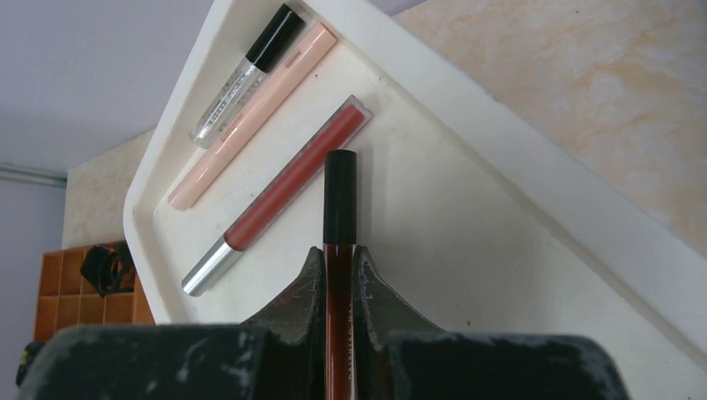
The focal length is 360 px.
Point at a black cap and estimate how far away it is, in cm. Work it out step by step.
Position in the image: (339, 164)
Endpoints: (340, 150), (340, 243)
Size in the image = 243 - 150 = 93 px
Real size ≈ 3.8 cm
Distance = focal length × real size / size in the image = 360 × 3.8 / 93 = 14.7 cm
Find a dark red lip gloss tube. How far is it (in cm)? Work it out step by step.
Position in the image: (352, 116)
Endpoints: (264, 189), (284, 208)
Size in the image = √((284 - 264)² + (208 - 189)²) = 28 px
Real size ≈ 1.3 cm
Distance = focal length × real size / size in the image = 360 × 1.3 / 28 = 16.7 cm
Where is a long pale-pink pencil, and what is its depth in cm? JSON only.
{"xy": [310, 50], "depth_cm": 17.3}
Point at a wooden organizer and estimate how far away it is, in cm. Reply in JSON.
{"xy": [69, 302], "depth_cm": 67.0}
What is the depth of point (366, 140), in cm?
16.1
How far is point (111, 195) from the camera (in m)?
0.723
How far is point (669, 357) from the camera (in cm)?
10.1
